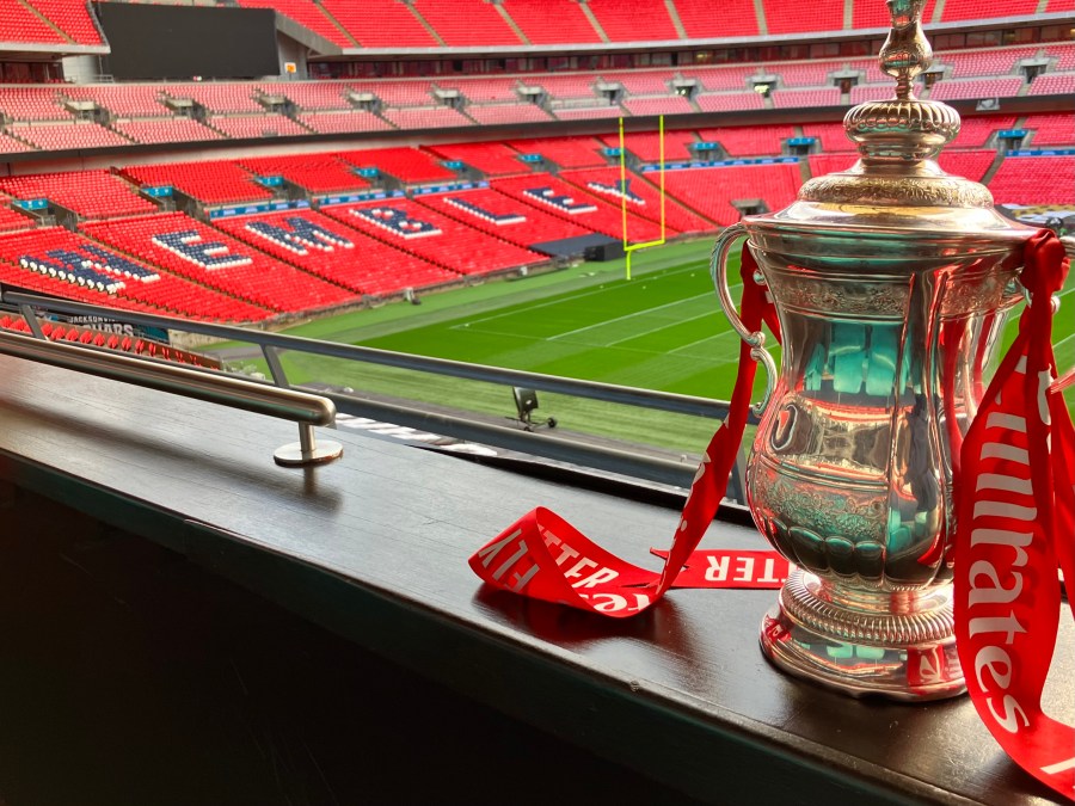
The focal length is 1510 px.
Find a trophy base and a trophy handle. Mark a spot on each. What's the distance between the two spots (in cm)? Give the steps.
Trophy base: pixel (866, 638), depth ≈ 150.7 cm
Trophy handle: pixel (733, 317), depth ≈ 152.9 cm
Gap in the image plane ≈ 34.7 cm
Depth gap = 152.9 − 150.7 = 2.2 cm
Total distance = √(gap in the image plane² + depth gap²) = √(34.7² + 2.2²) = 34.8 cm
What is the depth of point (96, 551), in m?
1.734
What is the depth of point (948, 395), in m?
1.501
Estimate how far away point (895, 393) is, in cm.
149.8
